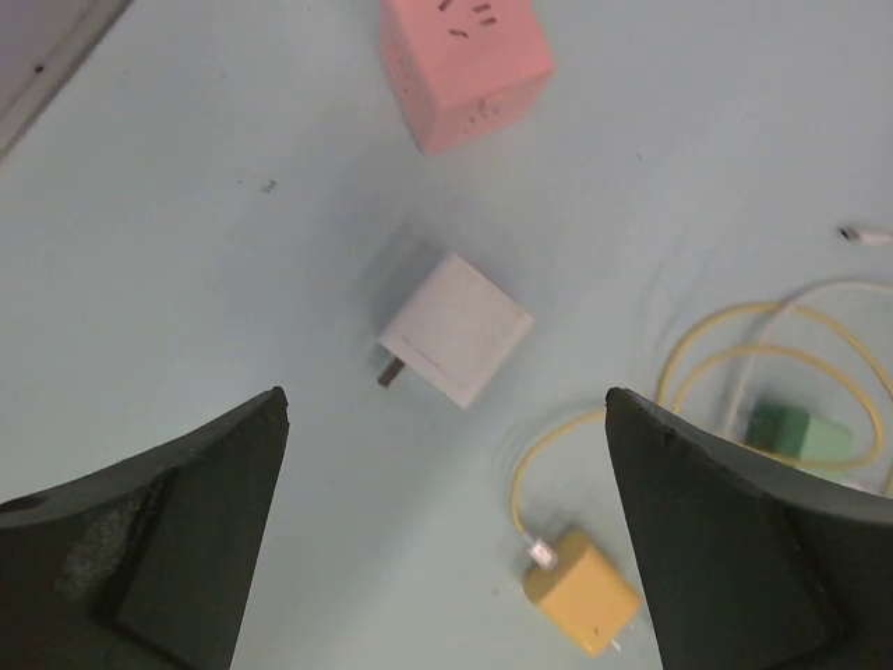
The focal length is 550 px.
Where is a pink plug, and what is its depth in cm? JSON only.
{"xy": [469, 63], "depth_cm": 23.1}
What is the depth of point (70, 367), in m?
0.26
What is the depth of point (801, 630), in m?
0.07
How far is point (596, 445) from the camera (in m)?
0.30
